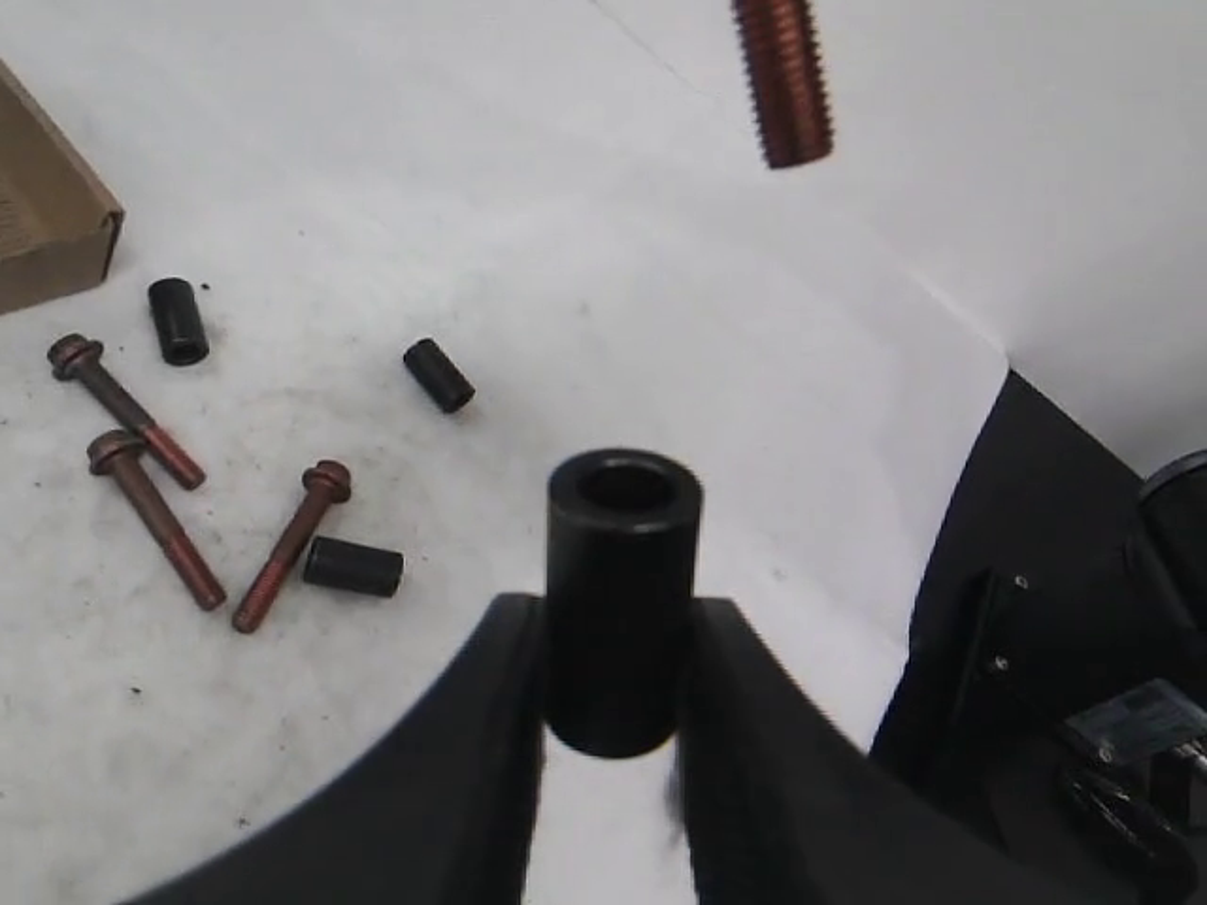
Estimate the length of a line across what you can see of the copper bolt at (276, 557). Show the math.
Real size ≈ 7.3 cm
Edge pixels: (232, 621), (342, 463)
Size in the image = sqrt((342 - 232)^2 + (621 - 463)^2) = 193 px
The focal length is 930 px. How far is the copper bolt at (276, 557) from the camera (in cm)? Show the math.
Distance = focal length * real size / size in the image = 930 * 7.3 / 193 = 35.2 cm
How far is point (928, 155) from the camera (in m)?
0.676
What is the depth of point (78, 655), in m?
0.306
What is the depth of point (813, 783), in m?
0.076
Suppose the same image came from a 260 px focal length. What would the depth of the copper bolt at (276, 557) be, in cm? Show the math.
Distance = focal length * real size / size in the image = 260 * 7.3 / 193 = 9.8 cm
